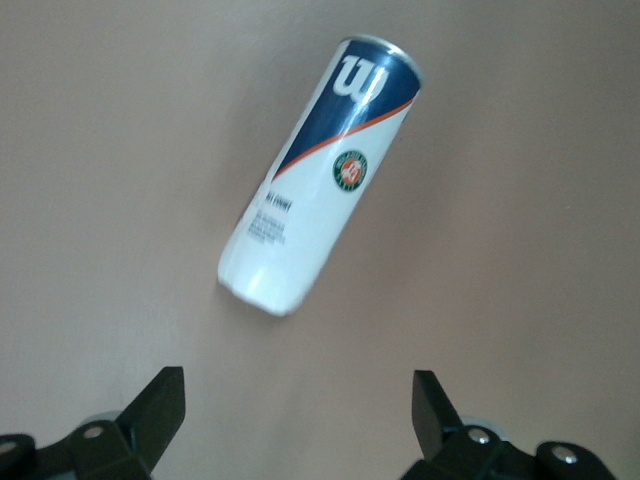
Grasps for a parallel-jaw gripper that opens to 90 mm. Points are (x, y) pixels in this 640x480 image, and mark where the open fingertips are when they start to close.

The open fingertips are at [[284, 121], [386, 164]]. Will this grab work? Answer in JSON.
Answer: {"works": true}

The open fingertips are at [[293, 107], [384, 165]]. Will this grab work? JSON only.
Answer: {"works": true}

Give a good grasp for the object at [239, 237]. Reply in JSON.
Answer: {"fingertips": [[267, 147], [364, 207]]}

